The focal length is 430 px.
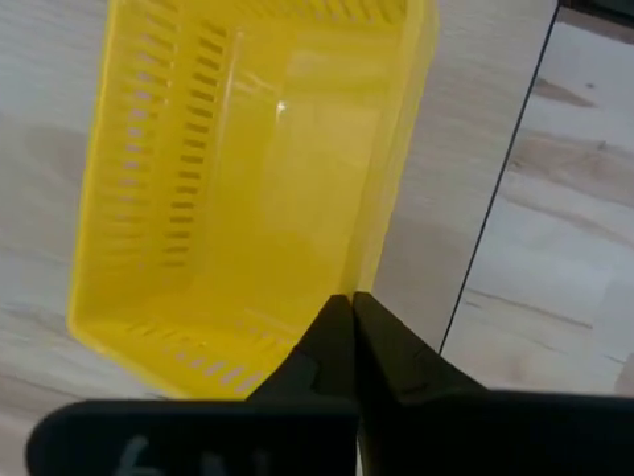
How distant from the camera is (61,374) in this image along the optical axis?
0.29m

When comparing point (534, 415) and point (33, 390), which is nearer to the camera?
point (534, 415)

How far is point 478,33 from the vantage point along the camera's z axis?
0.24 meters

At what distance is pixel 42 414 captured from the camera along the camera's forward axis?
0.958 ft

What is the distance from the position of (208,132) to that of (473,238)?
0.17 metres

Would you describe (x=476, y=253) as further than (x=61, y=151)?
Yes

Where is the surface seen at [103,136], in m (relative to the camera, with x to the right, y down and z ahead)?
(-0.080, -0.038, 0.157)

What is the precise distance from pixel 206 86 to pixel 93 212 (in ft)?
0.27

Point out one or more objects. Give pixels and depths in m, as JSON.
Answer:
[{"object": "shelf", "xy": [509, 198], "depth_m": 0.262}]

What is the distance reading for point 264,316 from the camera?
212 mm

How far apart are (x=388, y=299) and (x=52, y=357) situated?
231 mm

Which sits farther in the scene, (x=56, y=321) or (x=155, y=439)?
(x=56, y=321)

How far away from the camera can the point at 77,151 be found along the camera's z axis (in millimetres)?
220

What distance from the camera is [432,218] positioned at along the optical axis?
0.869 ft

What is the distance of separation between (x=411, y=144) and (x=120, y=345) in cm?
18.9

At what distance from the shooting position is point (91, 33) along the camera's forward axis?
0.21 meters

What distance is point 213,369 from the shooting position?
0.17m

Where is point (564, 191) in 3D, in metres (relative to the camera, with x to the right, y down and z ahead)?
(0.150, -0.029, 0.263)
